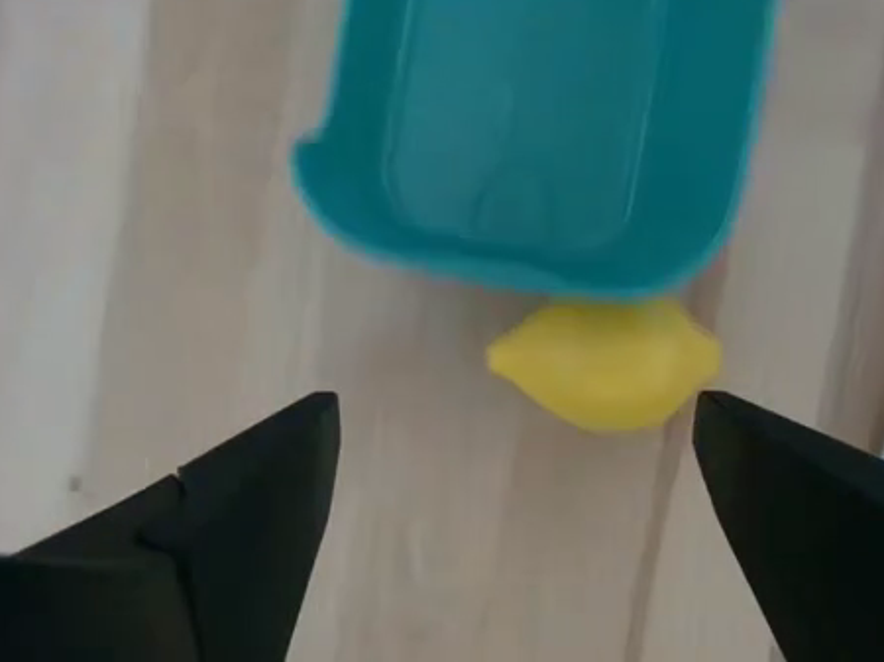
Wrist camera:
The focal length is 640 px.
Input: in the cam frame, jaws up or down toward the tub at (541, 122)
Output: Up.
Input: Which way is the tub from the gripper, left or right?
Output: Right.
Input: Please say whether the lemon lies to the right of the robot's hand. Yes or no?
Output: Yes.
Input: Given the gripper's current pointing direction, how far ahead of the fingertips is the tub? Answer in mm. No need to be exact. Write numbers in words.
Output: One hundred ten millimetres.
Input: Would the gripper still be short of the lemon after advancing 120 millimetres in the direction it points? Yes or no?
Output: No.
